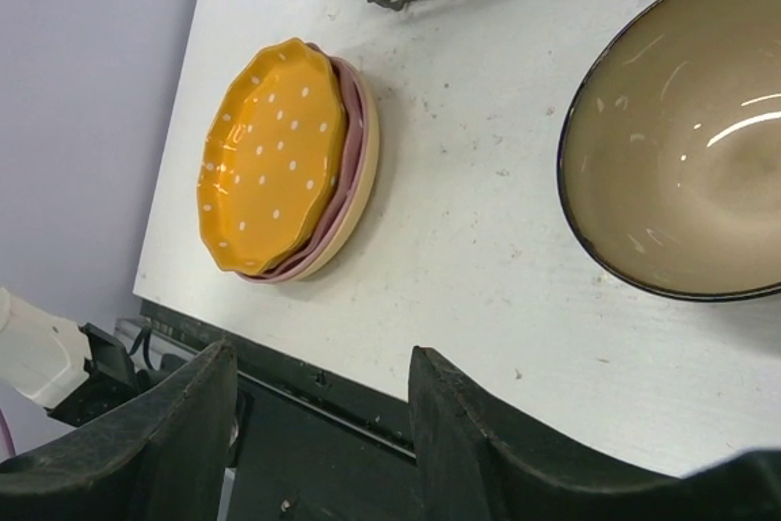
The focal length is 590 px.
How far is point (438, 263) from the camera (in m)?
0.395
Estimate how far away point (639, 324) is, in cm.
28.5
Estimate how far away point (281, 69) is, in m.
0.500
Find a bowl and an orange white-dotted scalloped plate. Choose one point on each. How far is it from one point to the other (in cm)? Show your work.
Bowl: at (736, 140), depth ≈ 25.5 cm
Orange white-dotted scalloped plate: at (274, 143), depth ≈ 49.3 cm
Gap across the image ≈ 23.2 cm
Depth gap = 49.3 - 25.5 = 23.8 cm
Straight-line distance = √(gap across the image² + depth gap²) = √(23.2² + 23.8²) = 33.2 cm
